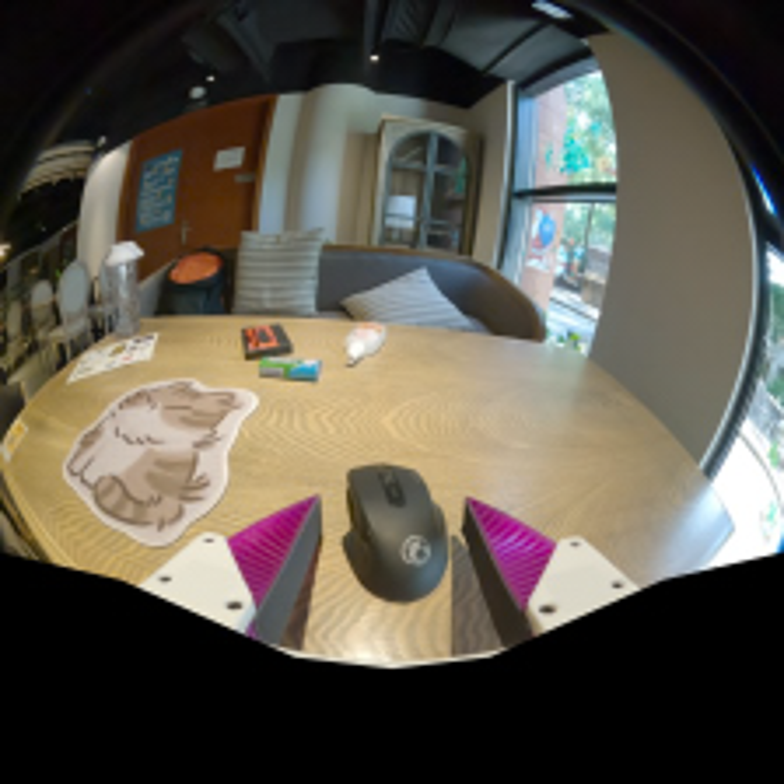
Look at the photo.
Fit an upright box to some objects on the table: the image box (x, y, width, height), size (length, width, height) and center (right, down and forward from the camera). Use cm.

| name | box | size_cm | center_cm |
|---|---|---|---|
| black computer mouse | [343, 466, 105, 136] | [9.9, 6.3, 3.8] | [-0.1, 9.6, 19.5] |

